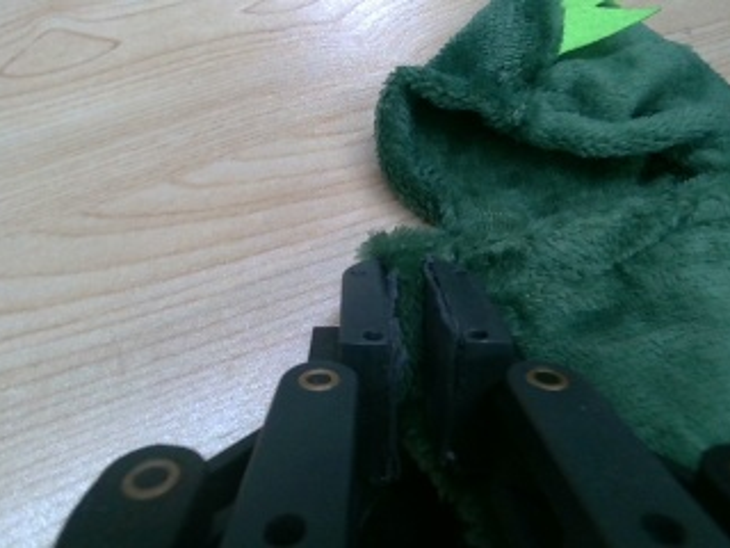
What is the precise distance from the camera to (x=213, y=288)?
0.112m

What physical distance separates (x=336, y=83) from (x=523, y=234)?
0.245 feet

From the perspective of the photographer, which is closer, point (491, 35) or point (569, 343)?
point (569, 343)

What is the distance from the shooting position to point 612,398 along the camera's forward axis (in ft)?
0.263

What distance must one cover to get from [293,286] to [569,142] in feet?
0.219

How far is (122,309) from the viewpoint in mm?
107

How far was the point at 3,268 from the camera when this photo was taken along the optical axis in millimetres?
108

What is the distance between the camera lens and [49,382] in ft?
0.327

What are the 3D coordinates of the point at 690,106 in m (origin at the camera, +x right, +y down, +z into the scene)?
(0.073, -0.038, 0.112)

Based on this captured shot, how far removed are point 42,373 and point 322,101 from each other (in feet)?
0.313

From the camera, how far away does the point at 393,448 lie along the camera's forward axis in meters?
0.080

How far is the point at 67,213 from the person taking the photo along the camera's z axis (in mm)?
115

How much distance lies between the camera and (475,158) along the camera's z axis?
110 mm

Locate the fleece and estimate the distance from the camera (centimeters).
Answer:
(644, 263), 9.2 centimeters

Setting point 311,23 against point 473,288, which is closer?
point 473,288

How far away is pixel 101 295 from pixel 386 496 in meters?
0.075

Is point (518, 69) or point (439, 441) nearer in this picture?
point (439, 441)

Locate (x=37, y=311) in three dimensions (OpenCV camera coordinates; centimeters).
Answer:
(-7.1, 0.8, 10.5)
